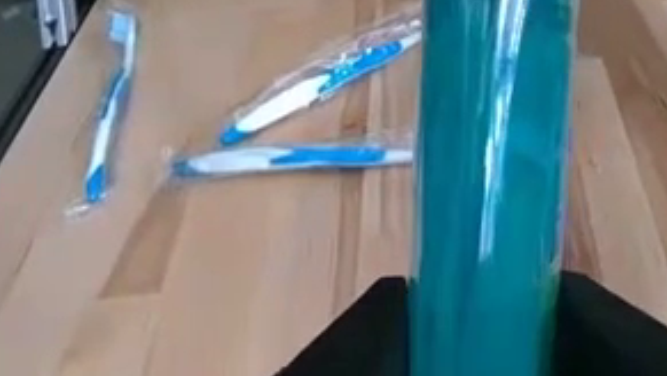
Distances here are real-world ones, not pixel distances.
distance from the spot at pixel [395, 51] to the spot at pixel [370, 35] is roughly 27 millimetres
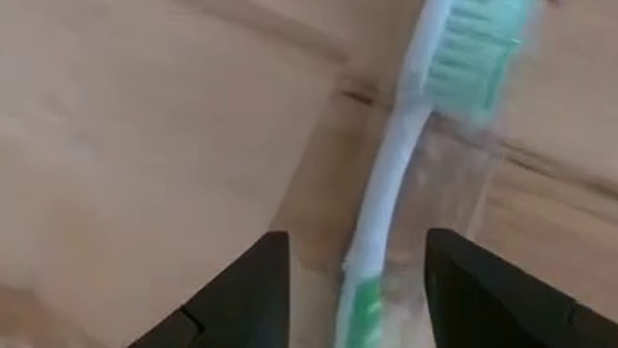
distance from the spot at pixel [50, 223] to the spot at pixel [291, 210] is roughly 49 millimetres
